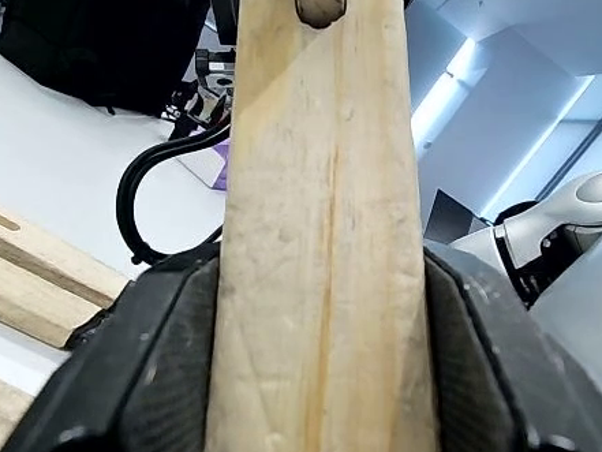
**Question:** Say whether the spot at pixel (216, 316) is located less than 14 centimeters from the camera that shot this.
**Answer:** yes

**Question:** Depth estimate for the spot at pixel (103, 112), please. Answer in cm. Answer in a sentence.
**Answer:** From the lens, the spot at pixel (103, 112) is about 80 centimeters away.

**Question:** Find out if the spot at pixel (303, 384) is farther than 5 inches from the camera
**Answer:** no

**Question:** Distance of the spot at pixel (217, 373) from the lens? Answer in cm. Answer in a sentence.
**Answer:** In this image, the depth of the spot at pixel (217, 373) is roughly 8 centimeters.

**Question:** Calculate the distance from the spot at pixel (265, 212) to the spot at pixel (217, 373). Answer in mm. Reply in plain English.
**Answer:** Straight-line distance, the spot at pixel (265, 212) to the spot at pixel (217, 373): 32 millimeters.

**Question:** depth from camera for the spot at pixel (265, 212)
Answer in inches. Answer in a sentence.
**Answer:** In this image, the depth of the spot at pixel (265, 212) is roughly 3 inches.

